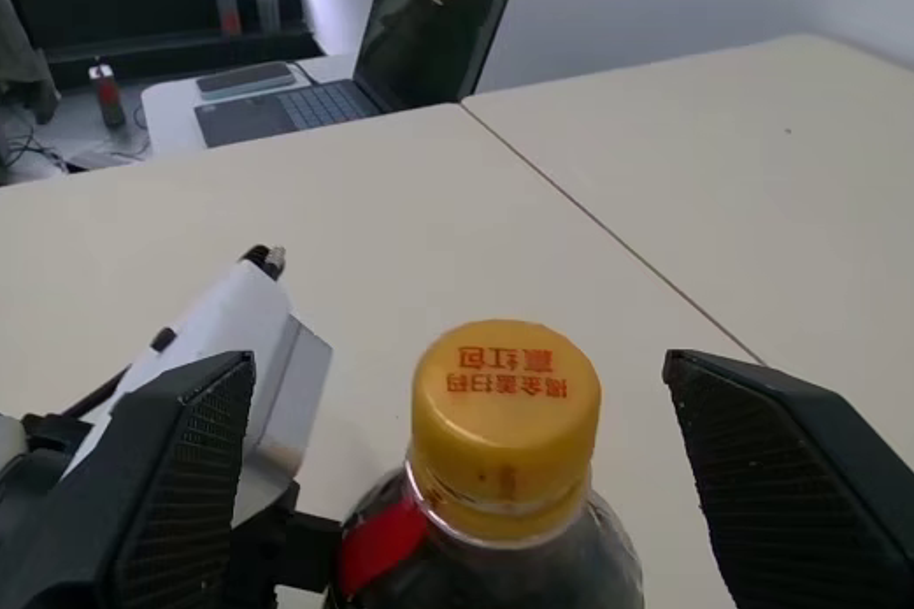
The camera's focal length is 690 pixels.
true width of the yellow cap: 2.7 cm.
